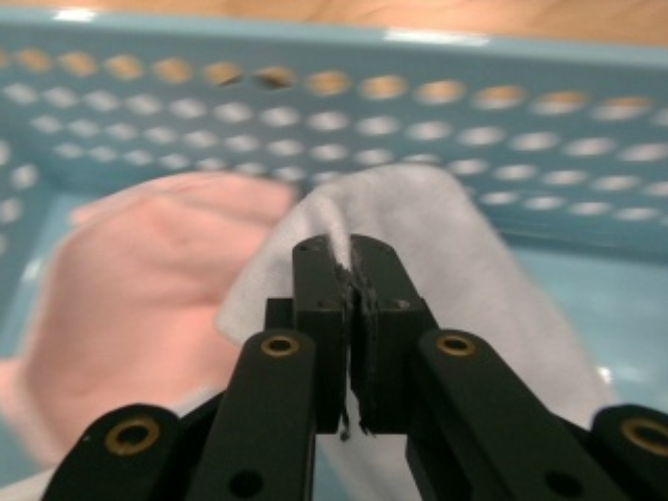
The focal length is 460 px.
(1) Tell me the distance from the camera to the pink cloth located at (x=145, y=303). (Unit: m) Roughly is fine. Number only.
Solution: 0.15
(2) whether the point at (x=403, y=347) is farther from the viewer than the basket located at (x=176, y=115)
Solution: No
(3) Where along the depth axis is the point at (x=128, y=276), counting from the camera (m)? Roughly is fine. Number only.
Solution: 0.15
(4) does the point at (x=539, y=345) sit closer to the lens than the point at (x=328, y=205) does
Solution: No
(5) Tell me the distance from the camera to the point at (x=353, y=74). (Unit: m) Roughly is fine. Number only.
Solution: 0.12
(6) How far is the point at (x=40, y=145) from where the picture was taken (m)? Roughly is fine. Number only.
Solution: 0.17
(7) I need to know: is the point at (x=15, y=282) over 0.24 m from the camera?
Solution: No
